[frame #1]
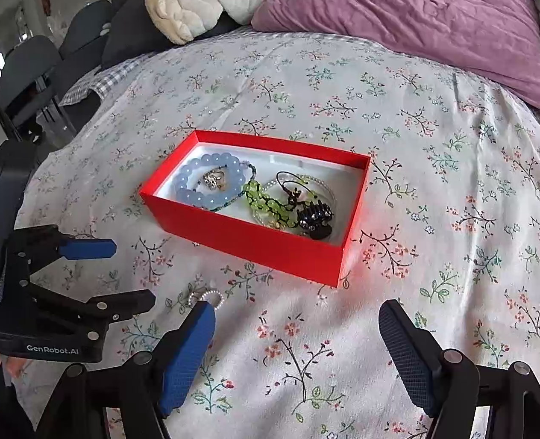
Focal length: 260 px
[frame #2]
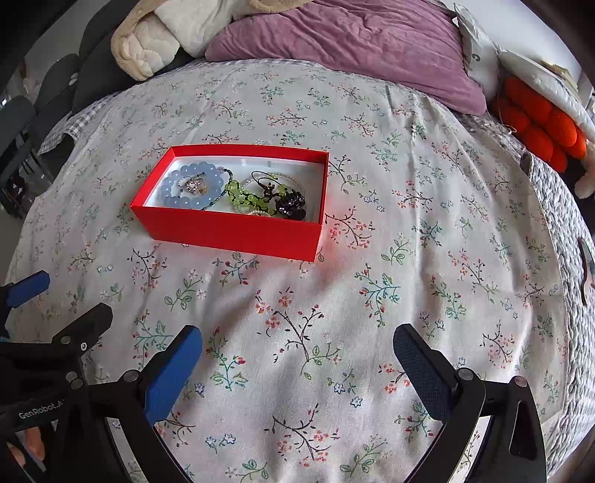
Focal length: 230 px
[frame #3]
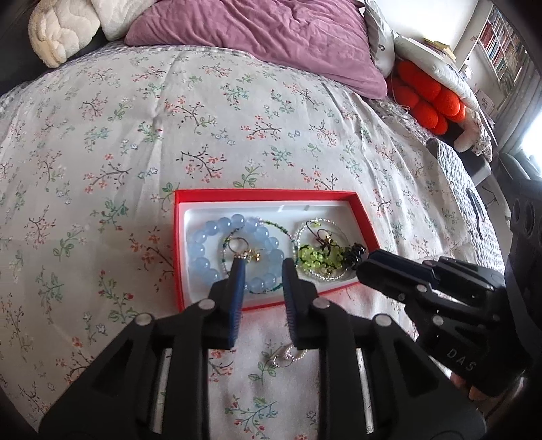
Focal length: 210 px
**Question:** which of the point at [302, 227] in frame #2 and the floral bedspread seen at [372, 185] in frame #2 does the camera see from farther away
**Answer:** The floral bedspread seen at [372, 185] in frame #2

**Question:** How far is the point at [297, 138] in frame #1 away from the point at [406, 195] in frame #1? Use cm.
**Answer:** Roughly 13.9cm

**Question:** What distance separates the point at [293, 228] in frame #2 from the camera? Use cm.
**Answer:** Roughly 16.9cm

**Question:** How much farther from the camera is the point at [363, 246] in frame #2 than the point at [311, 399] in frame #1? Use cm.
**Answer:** 7.9cm

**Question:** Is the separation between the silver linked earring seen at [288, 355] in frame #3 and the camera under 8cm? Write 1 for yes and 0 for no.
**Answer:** 0

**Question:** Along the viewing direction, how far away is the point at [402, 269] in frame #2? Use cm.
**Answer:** Roughly 21.1cm

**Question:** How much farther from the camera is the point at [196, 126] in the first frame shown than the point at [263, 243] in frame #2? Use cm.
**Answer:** 15.3cm

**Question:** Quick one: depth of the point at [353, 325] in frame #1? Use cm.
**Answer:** Roughly 16.6cm

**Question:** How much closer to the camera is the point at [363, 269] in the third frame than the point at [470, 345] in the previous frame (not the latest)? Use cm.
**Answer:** 3.9cm

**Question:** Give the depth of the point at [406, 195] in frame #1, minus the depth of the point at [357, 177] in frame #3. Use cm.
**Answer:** -6.9cm

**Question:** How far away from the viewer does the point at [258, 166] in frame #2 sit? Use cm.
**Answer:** Roughly 21.6cm

